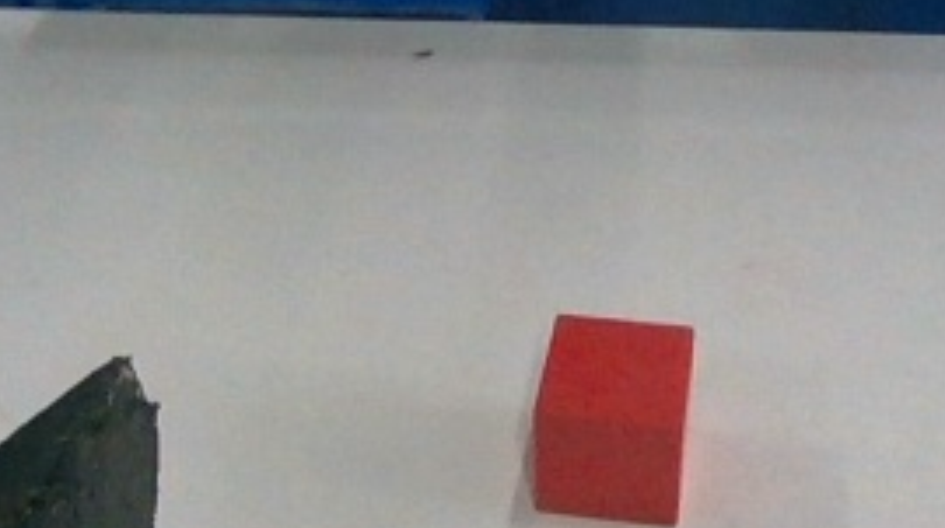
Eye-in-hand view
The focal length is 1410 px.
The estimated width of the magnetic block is 1.4 in.
